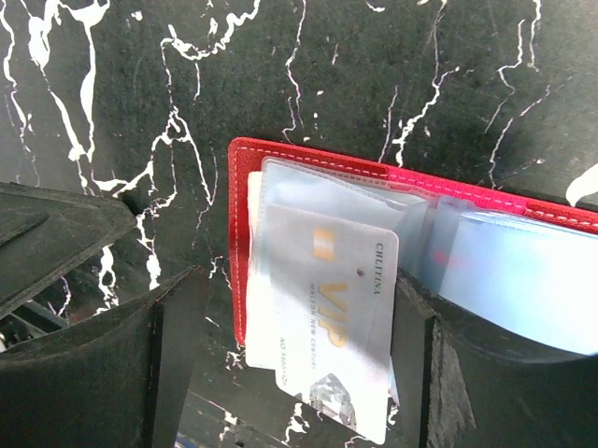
Prompt: How do the surface at 221,343 and the surface at 402,158 compare, which is closer to the camera?
Response: surface at 402,158

Prompt: Looking at this photo, what's the depth of the surface at 139,251, in centimetres? Just the number.
Response: 21.1

Prompt: How much further from the lens than the surface at 420,322 is the surface at 357,117, in centimetres? Just the number.
Response: 2.9

Prompt: Quick one: depth of the surface at 77,175, in centimetres? Just the number.
Response: 20.4

Prompt: Depth reading at the surface at 215,253, in centimetres? Just the number.
Response: 18.8

